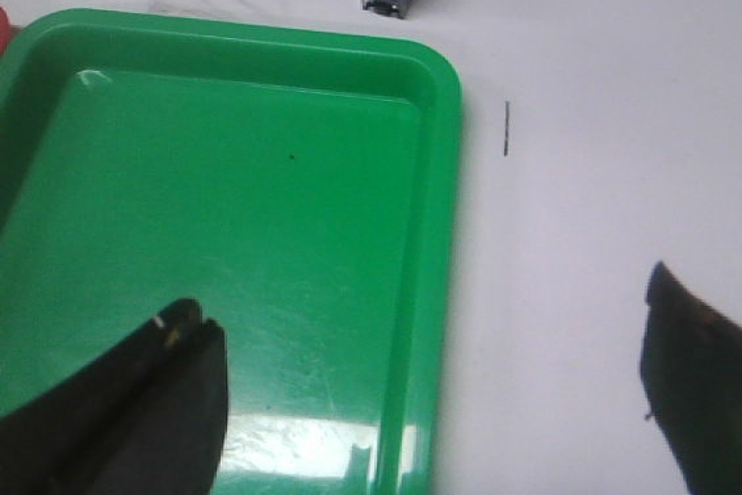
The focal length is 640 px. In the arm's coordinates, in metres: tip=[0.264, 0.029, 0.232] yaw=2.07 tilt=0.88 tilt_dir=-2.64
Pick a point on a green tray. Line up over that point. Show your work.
Green tray: pixel (440, 194)
Going straight down, the gripper lands at: (440, 463)
Gap right in the picture ≈ 0.005 m
Gap up in the picture ≈ 0.122 m
Picture right, in the arm's axes = (cos(yaw), sin(yaw)) = (cos(2.07), sin(2.07)) = (-0.479, 0.878)
Picture up, in the arm's axes = (-sin(yaw), cos(yaw)) = (-0.878, -0.479)
Move = gap right × picture right + gap up × picture up = 0.005 × (-0.479, 0.878) + 0.122 × (-0.878, -0.479) = (-0.110, -0.054) m
New position = tip + move = (0.264, 0.029) + (-0.110, -0.054) = (0.154, -0.025) m
Distance to move = √((-0.110)² + (-0.054)²) = 0.123 m
Already lined up (within 0.02 m)? 0.123 ≥ 0.02, so no
